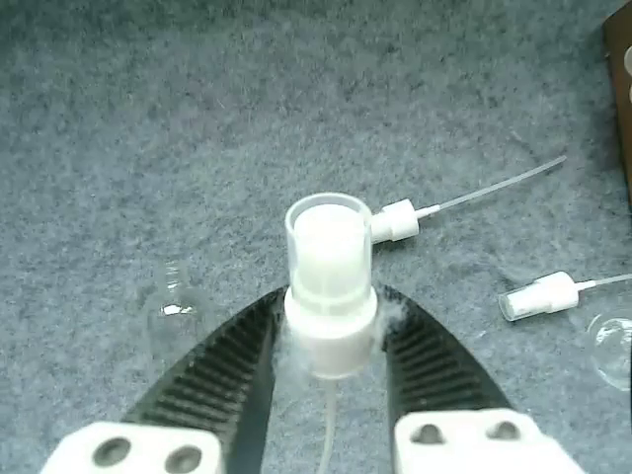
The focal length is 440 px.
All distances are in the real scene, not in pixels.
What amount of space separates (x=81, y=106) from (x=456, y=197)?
238mm

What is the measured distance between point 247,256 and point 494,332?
0.542ft

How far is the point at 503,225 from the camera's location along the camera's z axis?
0.28m

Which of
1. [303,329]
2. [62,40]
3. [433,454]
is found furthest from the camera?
[62,40]

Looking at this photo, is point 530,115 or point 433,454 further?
point 530,115

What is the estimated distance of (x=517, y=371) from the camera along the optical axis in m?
0.29

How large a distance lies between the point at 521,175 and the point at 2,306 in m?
0.33

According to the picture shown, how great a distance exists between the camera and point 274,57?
27.4cm

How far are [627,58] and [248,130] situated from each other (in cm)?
22.9

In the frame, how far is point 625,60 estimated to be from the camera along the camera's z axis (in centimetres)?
26.4

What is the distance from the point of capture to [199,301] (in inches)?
10.93

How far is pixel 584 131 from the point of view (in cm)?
28.6

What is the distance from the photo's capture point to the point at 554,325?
0.947 ft

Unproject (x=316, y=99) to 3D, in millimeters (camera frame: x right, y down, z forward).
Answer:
(0, -86, 277)

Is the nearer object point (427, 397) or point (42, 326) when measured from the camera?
point (427, 397)

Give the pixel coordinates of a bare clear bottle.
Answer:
(173, 308)

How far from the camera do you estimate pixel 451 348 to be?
0.10 meters

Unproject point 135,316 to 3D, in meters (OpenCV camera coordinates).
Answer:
(-0.112, 0.049, 0.276)
